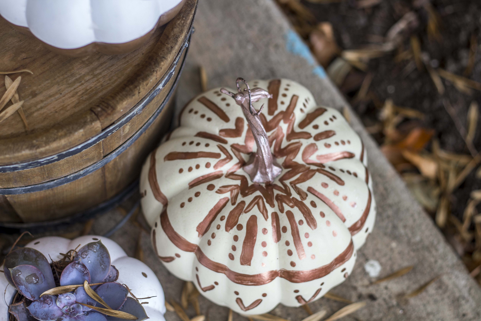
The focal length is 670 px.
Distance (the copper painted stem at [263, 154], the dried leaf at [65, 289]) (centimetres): 19
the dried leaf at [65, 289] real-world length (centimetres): 5
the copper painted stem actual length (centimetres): 9
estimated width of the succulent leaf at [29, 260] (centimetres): 3
